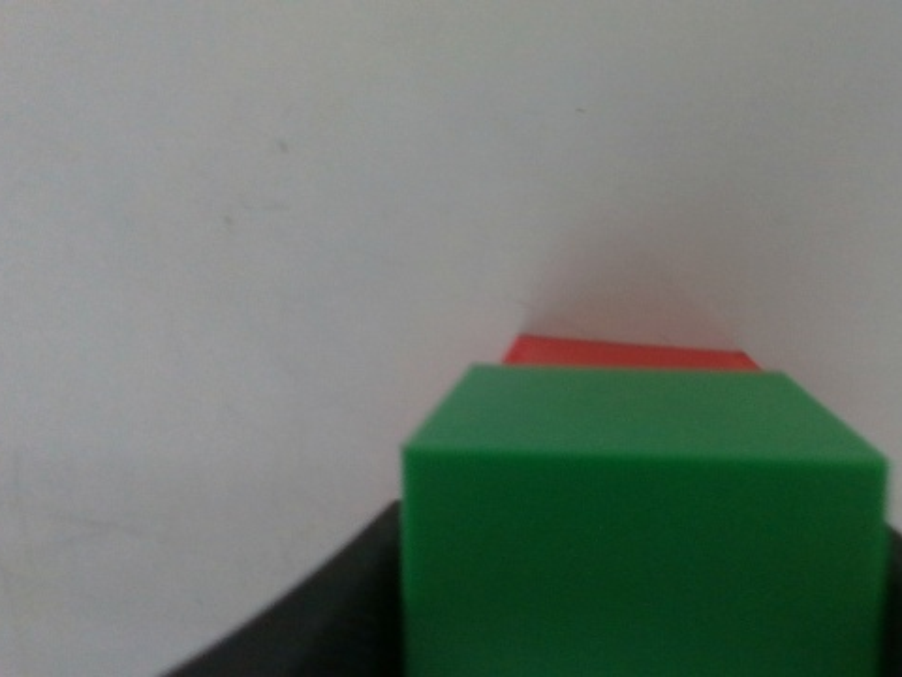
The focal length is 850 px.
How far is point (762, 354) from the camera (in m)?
0.18
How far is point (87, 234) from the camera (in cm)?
18.5
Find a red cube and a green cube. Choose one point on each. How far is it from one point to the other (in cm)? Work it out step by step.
Red cube: pixel (628, 354), depth ≈ 18.2 cm
Green cube: pixel (643, 548), depth ≈ 9.1 cm
Offset in the image plane ≈ 1.9 cm
Depth offset = 18.2 - 9.1 = 9.1 cm
Straight-line distance = sqrt(offset in the image plane^2 + depth offset^2) = sqrt(1.9^2 + 9.1^2) = 9.3 cm
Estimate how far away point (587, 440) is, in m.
0.10
